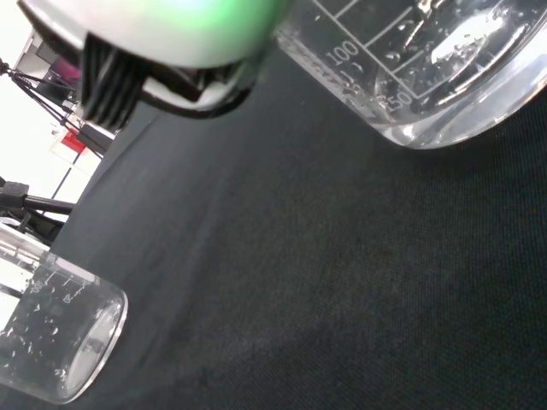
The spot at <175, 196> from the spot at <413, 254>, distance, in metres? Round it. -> 0.22 metres
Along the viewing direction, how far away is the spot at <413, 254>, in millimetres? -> 116 millimetres
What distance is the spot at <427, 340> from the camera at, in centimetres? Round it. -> 10 centimetres
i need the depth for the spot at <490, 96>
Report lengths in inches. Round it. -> 4 inches
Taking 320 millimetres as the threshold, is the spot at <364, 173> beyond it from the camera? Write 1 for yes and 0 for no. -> 0
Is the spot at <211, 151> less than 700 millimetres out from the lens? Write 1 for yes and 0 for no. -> 1
